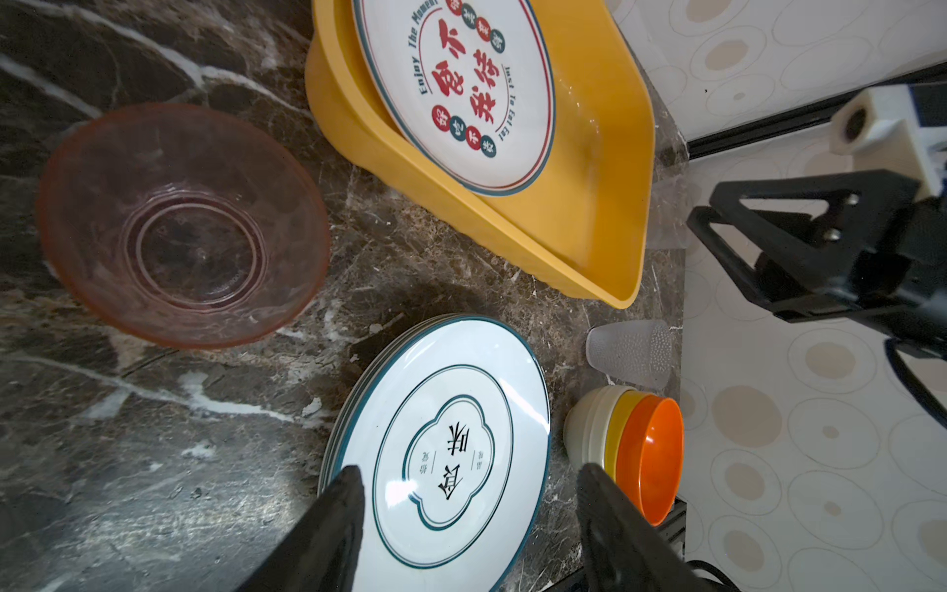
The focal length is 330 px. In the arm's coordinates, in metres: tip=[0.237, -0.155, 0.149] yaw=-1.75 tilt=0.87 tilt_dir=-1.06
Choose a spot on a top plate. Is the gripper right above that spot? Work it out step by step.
Top plate: at (458, 58)
Where the gripper would land: (303, 395)
Error right in the image ≈ 0.106 m
Error up in the image ≈ 0.235 m
Image right, in the arm's axes = (cos(yaw), sin(yaw)) = (cos(-1.75), sin(-1.75)) = (-0.178, -0.984)
Image up, in the arm's axes = (-sin(yaw), cos(yaw)) = (0.984, -0.178)
Move = error right × image right + error up × image up = 0.106 × (-0.178, -0.984) + 0.235 × (0.984, -0.178) = (0.212, -0.146) m
Goal = tip + move = (0.237, -0.155) + (0.212, -0.146) = (0.449, -0.301) m
Distance to move = √(0.212² + (-0.146)²) = 0.257 m
Lined up (within 0.02 m)? 0.257 ≥ 0.02, so no
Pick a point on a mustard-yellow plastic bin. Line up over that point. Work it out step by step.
Mustard-yellow plastic bin: at (567, 229)
Where the gripper would land: (303, 395)
Error right in the image ≈ 0.282 m
Error up in the image ≈ 0.136 m
Image right, in the arm's axes = (cos(yaw), sin(yaw)) = (cos(-1.75), sin(-1.75)) = (-0.178, -0.984)
Image up, in the arm's axes = (-sin(yaw), cos(yaw)) = (0.984, -0.178)
Move = error right × image right + error up × image up = 0.282 × (-0.178, -0.984) + 0.136 × (0.984, -0.178) = (0.084, -0.302) m
Goal = tip + move = (0.237, -0.155) + (0.084, -0.302) = (0.321, -0.457) m
Distance to move = √(0.084² + (-0.302)²) = 0.313 m
Lined up to begin with (within 0.02 m)? 0.313 ≥ 0.02, so no
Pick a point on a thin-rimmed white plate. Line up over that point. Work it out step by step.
Thin-rimmed white plate: at (445, 432)
Where the gripper would land: (303, 395)
Error right in the image ≈ 0.094 m
Error up in the image ≈ -0.039 m
Image right, in the arm's axes = (cos(yaw), sin(yaw)) = (cos(-1.75), sin(-1.75)) = (-0.178, -0.984)
Image up, in the arm's axes = (-sin(yaw), cos(yaw)) = (0.984, -0.178)
Move = error right × image right + error up × image up = 0.094 × (-0.178, -0.984) + (-0.039) × (0.984, -0.178) = (-0.055, -0.086) m
Goal = tip + move = (0.237, -0.155) + (-0.055, -0.086) = (0.182, -0.241) m
Distance to move = √((-0.055)² + (-0.086)²) = 0.102 m
Lined up to begin with (within 0.02 m)? 0.102 ≥ 0.02, so no
